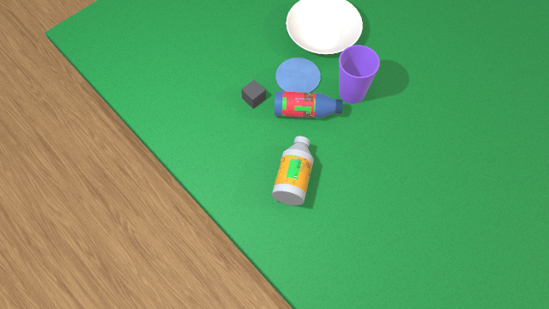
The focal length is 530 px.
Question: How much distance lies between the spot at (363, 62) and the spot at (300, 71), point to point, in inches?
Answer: 5.6 inches

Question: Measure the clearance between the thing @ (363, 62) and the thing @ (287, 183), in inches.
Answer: 5.2 inches

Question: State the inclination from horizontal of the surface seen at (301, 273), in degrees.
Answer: 0 deg

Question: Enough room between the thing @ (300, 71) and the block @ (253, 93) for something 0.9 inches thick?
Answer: Yep

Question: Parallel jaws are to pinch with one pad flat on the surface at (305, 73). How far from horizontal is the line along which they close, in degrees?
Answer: 90 deg

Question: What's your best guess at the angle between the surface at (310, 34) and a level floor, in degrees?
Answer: 0 deg

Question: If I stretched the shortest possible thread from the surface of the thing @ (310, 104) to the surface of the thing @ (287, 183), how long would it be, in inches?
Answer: 2.2 inches

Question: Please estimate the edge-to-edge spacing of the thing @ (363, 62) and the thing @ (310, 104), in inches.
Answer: 0.5 inches

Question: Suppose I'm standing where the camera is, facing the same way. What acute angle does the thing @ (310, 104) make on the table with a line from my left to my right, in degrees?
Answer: 3 deg

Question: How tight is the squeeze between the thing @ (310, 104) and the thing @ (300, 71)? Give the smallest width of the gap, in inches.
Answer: 0.7 inches

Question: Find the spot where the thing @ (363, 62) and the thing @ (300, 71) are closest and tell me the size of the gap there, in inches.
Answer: 1.7 inches

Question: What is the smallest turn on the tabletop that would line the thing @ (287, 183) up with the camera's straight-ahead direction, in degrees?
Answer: 14 deg

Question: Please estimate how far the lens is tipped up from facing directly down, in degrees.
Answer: 27 deg

